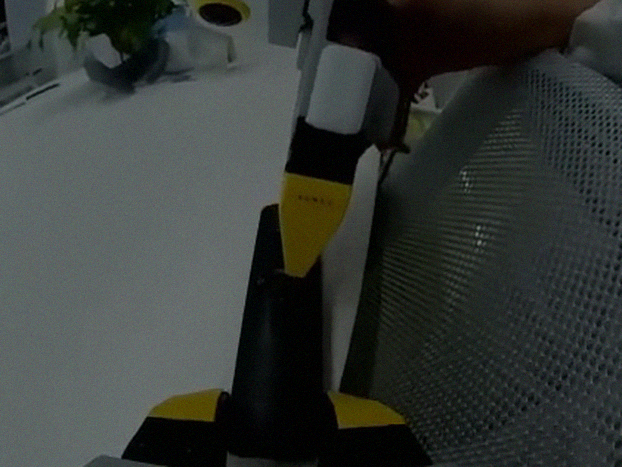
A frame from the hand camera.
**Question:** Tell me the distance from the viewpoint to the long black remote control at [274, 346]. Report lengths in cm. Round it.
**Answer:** 13 centimetres

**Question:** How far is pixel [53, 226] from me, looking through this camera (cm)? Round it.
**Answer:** 19 centimetres

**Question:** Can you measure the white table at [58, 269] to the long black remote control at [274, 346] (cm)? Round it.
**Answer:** 16 centimetres

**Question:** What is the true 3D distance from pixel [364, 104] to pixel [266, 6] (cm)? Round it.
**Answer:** 7 centimetres

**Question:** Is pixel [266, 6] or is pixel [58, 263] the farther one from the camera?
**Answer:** pixel [58, 263]

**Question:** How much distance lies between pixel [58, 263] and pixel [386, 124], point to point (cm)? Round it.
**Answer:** 23 centimetres

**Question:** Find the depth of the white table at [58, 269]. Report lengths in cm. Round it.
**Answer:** 16 centimetres

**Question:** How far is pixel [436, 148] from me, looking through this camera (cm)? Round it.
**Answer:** 19 centimetres

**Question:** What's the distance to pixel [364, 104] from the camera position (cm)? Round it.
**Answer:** 11 centimetres

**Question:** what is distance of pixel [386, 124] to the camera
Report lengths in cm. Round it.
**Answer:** 13 centimetres

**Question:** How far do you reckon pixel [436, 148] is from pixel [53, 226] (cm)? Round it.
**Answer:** 30 centimetres

